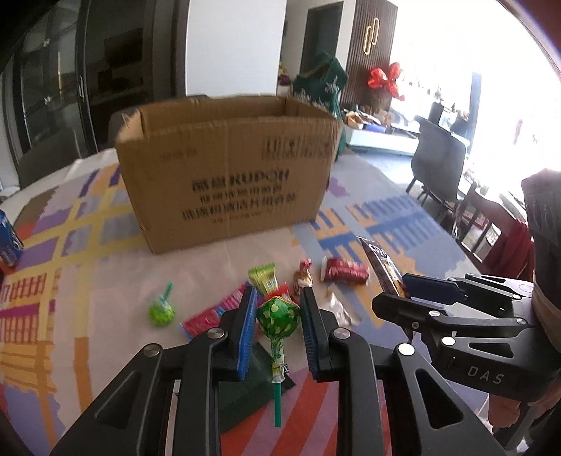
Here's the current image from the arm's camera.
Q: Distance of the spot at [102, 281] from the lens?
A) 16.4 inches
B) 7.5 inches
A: B)
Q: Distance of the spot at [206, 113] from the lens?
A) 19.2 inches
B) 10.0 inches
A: B)
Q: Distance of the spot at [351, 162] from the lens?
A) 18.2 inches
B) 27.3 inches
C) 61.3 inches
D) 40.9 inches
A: A)
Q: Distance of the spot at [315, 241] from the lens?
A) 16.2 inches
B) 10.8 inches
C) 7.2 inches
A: B)
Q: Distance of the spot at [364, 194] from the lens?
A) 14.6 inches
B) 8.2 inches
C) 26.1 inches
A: A)
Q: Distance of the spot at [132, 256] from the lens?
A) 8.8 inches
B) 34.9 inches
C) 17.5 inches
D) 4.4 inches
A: A)
